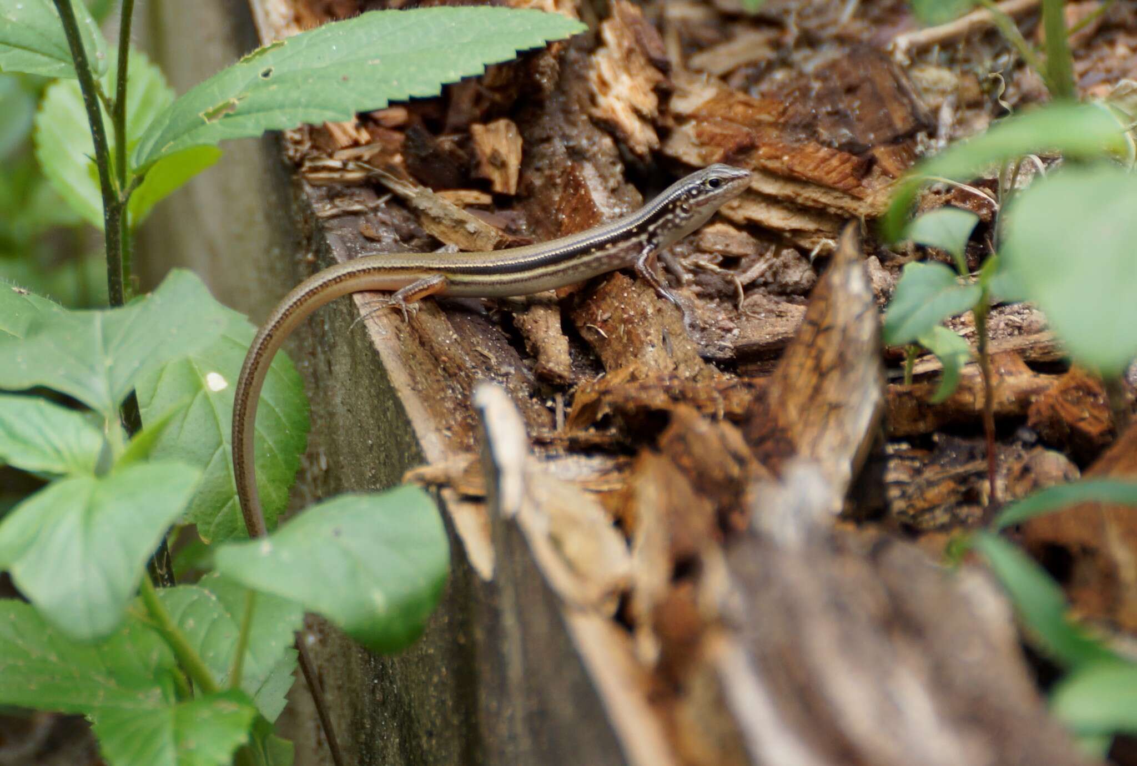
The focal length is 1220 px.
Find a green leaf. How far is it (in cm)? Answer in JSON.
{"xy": [347, 72], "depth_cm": 22.0}
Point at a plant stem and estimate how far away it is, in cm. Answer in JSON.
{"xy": [988, 390], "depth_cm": 20.2}
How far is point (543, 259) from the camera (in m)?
0.30
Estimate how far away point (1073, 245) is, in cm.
14.2
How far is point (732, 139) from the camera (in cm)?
31.4
